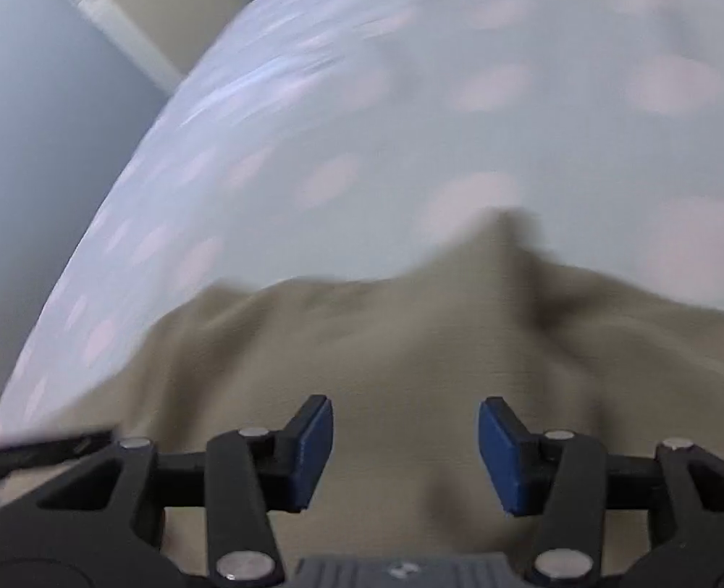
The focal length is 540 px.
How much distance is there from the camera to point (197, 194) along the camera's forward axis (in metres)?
0.715

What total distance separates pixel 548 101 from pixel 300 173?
0.273 meters

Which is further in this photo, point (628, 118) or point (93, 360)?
point (93, 360)

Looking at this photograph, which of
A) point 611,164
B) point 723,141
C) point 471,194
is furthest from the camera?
point 471,194

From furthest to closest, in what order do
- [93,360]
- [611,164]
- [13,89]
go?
[13,89] > [93,360] > [611,164]

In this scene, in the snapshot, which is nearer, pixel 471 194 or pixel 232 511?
pixel 232 511

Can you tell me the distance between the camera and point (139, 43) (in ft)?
5.857

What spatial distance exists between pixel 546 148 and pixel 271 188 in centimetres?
31.5

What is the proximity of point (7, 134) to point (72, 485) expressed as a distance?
1.884 metres

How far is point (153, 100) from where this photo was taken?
75.62 inches

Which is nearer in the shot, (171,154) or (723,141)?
(723,141)

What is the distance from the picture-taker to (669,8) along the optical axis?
38.1 centimetres

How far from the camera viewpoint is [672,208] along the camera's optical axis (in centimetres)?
28.8

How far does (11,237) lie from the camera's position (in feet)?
4.891

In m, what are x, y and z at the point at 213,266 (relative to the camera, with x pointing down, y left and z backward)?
(-0.028, 0.159, -0.566)

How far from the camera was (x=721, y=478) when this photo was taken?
7.2 centimetres

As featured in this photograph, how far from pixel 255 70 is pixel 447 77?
0.503m

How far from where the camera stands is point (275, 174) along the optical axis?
23.66 inches

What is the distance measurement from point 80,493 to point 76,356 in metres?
0.702

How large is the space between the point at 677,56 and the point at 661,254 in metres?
0.195

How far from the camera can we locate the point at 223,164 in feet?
2.358

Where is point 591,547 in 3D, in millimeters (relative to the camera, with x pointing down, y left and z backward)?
(32, -28, -59)

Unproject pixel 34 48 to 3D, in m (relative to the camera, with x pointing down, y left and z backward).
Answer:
(-0.844, 1.176, -1.514)
